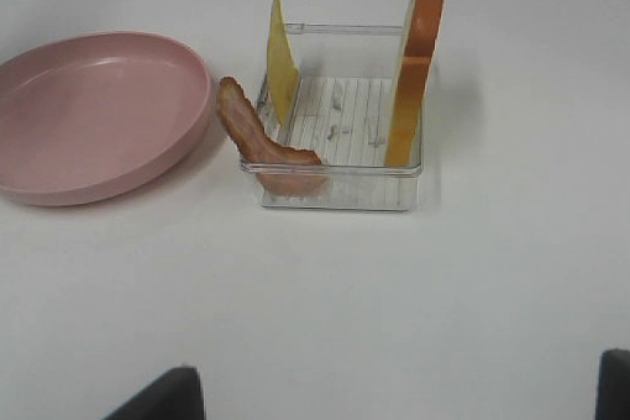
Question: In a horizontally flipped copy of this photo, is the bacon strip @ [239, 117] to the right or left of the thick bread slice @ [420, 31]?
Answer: right

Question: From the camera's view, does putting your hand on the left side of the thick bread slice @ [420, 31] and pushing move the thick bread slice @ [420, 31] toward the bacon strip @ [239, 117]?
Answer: no

